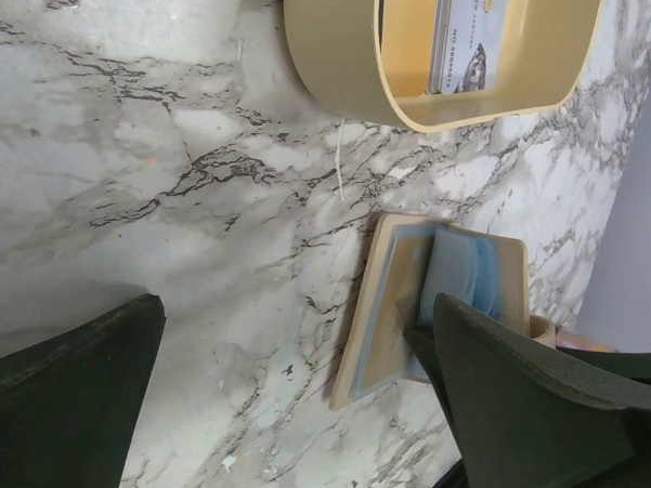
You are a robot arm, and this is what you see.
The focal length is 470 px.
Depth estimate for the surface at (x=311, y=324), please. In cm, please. Approx. 21.8 cm
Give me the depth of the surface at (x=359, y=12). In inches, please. Approx. 4.9 in
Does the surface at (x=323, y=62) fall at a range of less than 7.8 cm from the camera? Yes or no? No
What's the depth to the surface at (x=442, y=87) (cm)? Approx. 21.6 cm
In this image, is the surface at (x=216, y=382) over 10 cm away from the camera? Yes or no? Yes
